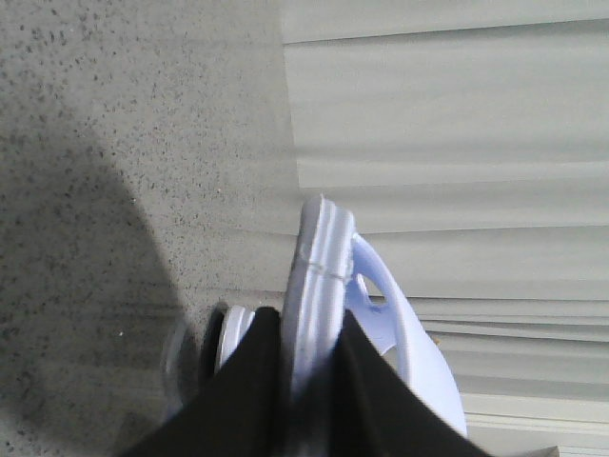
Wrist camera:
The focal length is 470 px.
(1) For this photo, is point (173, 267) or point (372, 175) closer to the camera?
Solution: Point (173, 267)
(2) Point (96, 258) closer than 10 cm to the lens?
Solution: No
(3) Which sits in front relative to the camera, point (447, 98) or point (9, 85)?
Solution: Point (9, 85)
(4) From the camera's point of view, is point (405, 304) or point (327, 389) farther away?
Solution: Point (405, 304)
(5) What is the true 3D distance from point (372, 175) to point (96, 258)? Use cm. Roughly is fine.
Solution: Roughly 61 cm
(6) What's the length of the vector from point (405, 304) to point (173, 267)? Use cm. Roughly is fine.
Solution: Roughly 16 cm
